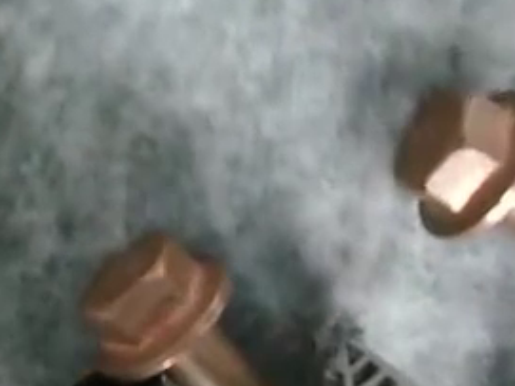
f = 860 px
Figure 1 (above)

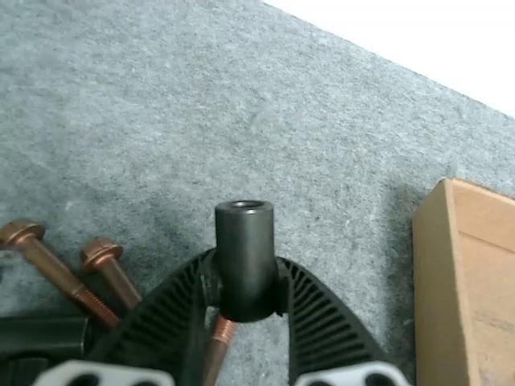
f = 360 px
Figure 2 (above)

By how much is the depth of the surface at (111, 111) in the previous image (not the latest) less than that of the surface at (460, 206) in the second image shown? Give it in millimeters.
123 mm
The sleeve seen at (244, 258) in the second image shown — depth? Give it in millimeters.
112 mm
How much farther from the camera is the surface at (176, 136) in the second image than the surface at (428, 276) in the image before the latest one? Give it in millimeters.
121 mm
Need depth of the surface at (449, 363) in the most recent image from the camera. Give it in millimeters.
156 mm
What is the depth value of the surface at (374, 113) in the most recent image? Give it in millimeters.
319 mm
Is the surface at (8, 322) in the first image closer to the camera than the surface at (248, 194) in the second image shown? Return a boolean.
True
